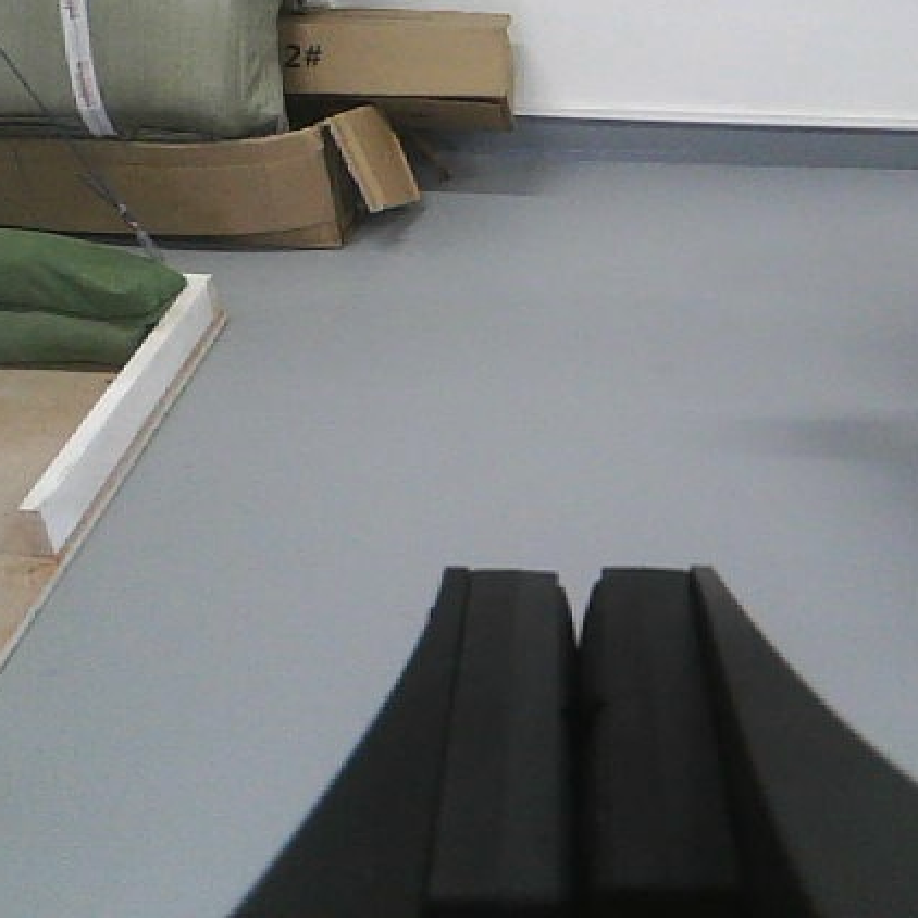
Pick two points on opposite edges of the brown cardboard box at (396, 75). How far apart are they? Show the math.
Real size ≈ 24.1 cm
Edge pixels: (395, 125), (398, 11)
Apparent size = √((398 - 395)² + (125 - 11)²) = 114 px
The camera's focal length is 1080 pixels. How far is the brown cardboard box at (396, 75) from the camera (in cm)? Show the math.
Distance = focal length × real size / apparent size = 1080 × 24.1 / 114 = 228.3 cm
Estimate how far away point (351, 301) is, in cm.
207.2
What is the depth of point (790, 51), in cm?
254.4
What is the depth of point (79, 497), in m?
1.481
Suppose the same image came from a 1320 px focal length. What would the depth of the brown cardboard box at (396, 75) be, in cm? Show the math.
Distance = focal length × real size / apparent size = 1320 × 24.1 / 114 = 279.1 cm
